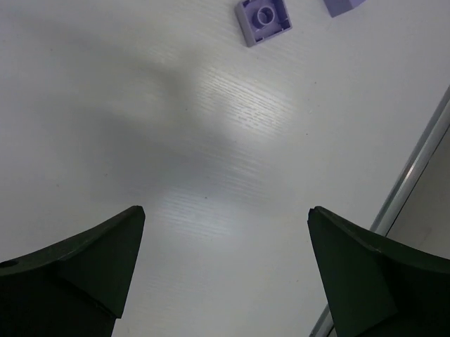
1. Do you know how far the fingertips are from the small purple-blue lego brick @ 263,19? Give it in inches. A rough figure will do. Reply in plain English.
roughly 6 inches
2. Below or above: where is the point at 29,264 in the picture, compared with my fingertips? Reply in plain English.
In the picture, the point at 29,264 is below the fingertips.
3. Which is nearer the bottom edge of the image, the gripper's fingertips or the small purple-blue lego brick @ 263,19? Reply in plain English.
The gripper's fingertips are closer to the bottom edge than the small purple-blue lego brick @ 263,19.
